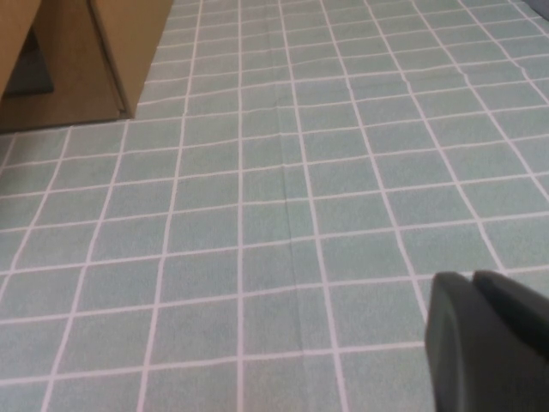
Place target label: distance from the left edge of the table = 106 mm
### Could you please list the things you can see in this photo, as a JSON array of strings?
["brown cardboard-like box", "green surface with a white grid pattern", "dark gripper fingers"]

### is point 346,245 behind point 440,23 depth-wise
No.

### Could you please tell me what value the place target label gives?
The place target label gives 106 mm.

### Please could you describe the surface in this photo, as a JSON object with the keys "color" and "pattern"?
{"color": "pale green", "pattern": "white grid lines"}

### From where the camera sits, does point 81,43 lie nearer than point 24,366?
No.

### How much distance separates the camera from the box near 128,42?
0.459 m.

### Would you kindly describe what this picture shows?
A pale green surface with a white grid pattern stretches across the view, with a brown box-like object at the upper left and dark gripper fingers at the lower right.

